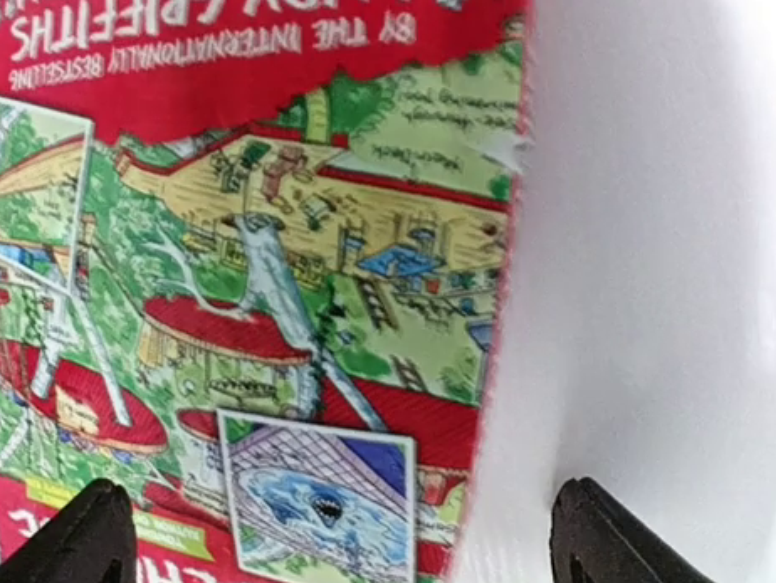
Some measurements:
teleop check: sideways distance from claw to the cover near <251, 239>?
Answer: Left: 0.020 metres
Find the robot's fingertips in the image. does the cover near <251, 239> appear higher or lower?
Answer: Higher
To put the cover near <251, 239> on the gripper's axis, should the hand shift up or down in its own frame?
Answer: Up
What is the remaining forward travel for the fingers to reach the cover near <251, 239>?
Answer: Approx. 0.024 metres
